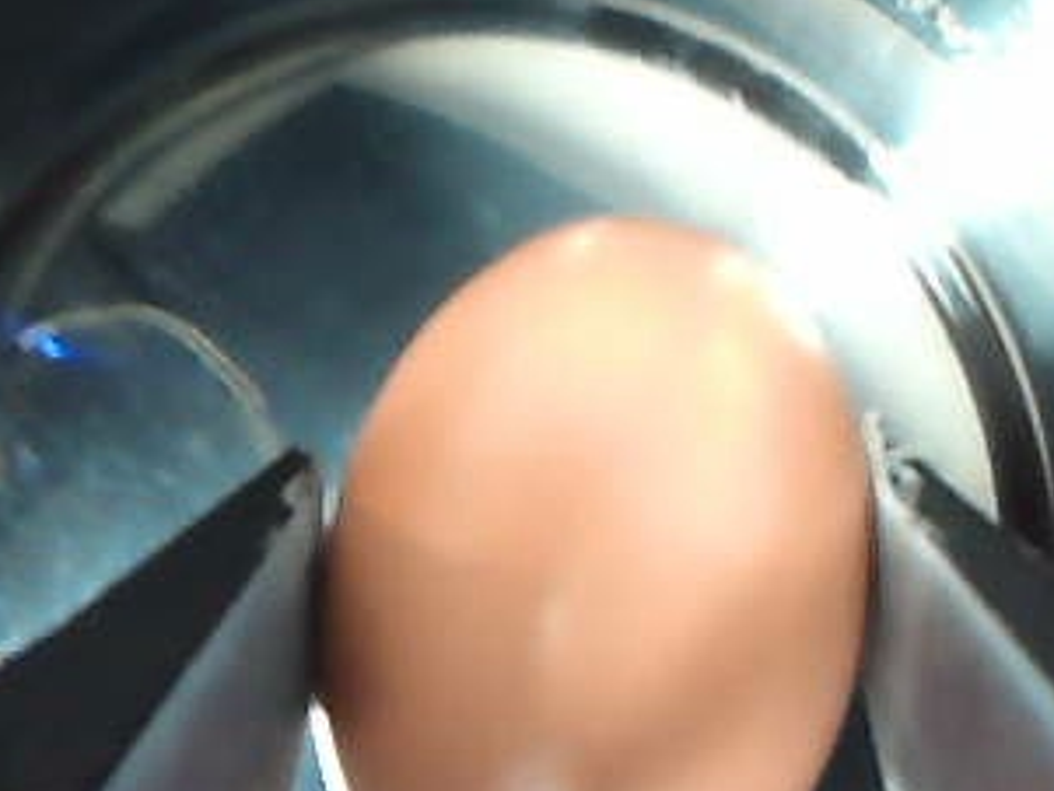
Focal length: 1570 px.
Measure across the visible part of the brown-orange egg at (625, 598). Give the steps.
Actual span: about 4.0 cm
Edge pixels: (327, 580), (865, 613)
Apparent span = sqrt((865 - 327)^2 + (613 - 580)^2) = 539 px
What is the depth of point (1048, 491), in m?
0.178
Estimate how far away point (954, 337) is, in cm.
18.8
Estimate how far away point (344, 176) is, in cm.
19.4
